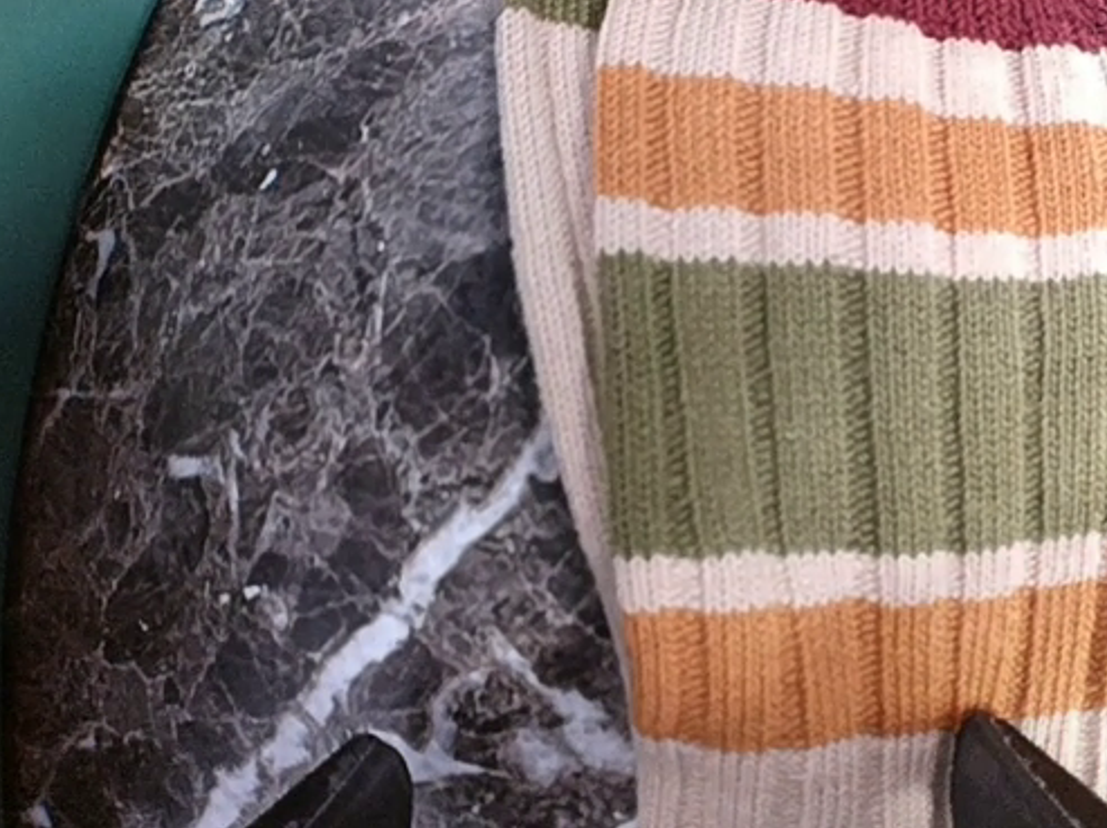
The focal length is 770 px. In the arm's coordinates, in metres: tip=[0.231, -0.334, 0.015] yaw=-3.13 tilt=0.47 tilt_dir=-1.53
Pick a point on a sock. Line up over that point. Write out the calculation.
Sock: at (915, 254)
Going straight down, the gripper lands at: (682, 776)
Gap right in the picture ≈ 0.029 m
Gap up in the picture ≈ 0.067 m
Picture right, in the arm's axes = (cos(yaw), sin(yaw)) = (cos(-3.13), sin(-3.13)) = (-1.000, -0.012)
Picture up, in the arm's axes = (-sin(yaw), cos(yaw)) = (0.012, -1.000)
Move = gap right * picture right + gap up * picture up = 0.029 * (-1.000, -0.012) + 0.067 * (0.012, -1.000) = (-0.028, -0.067) m
Goal = tip + move = (0.231, -0.334) + (-0.028, -0.067) = (0.203, -0.401) m
Length of the move = sqrt((-0.028)^2 + (-0.067)^2) = 0.073 m
Lined up already (within 0.02 m)? 0.073 >= 0.02, so no
